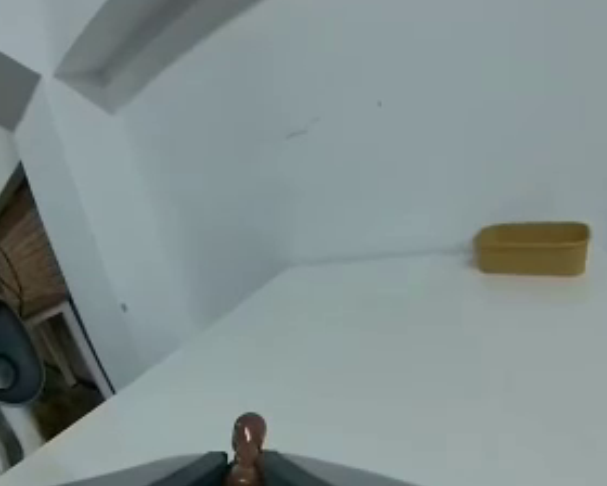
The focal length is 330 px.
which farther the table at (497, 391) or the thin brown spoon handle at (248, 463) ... the table
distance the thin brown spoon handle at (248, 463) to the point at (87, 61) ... 115.5 cm
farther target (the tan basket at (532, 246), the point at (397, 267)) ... the point at (397, 267)
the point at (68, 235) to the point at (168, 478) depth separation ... 87.8 cm
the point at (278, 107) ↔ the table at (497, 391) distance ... 64.9 cm
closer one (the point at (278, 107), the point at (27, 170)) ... the point at (278, 107)
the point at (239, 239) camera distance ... 85.2 cm
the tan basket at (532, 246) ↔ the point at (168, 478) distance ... 51.0 cm
